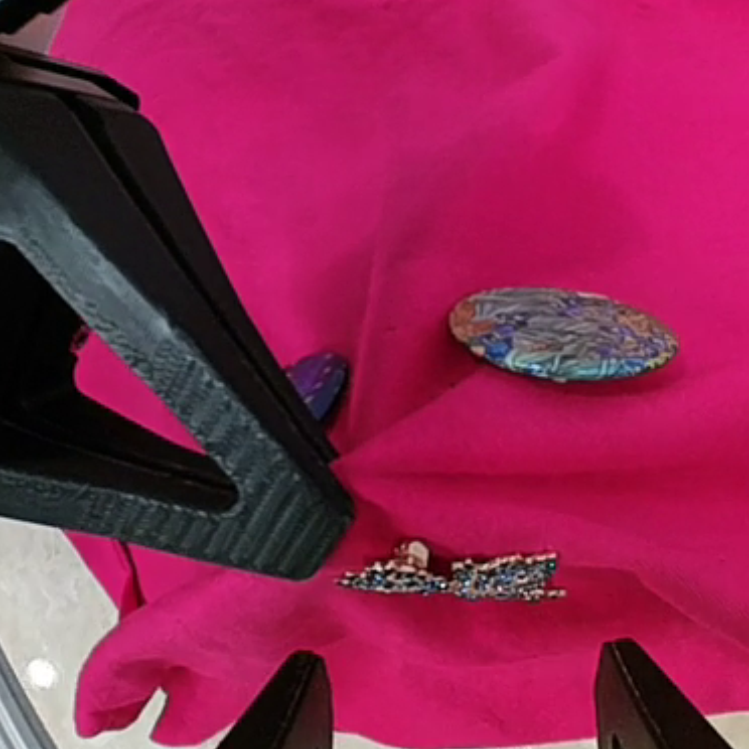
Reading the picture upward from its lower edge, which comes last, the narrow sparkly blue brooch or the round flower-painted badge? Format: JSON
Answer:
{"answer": "the round flower-painted badge"}
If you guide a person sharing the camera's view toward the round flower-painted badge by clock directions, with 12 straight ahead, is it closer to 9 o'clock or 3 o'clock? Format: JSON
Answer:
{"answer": "3 o'clock"}
